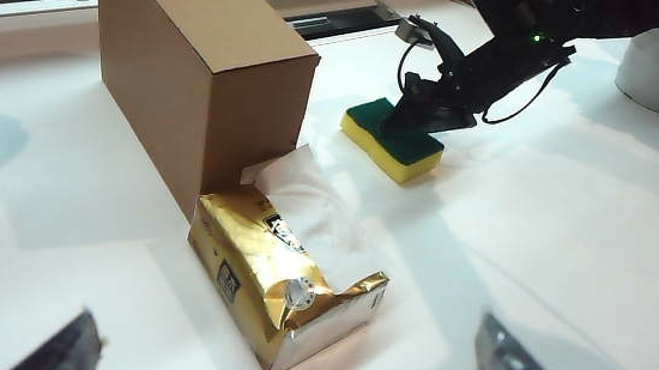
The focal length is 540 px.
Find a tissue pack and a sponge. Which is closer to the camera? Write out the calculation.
Tissue pack: at (282, 302), depth ≈ 37.5 cm
Sponge: at (406, 155), depth ≈ 58.7 cm
Comparison: 37.5 < 58.7
Closer to the camera: tissue pack
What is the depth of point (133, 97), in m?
0.523
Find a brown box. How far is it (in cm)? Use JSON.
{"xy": [206, 72], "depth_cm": 37.4}
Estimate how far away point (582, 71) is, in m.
0.949
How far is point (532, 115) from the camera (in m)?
0.781
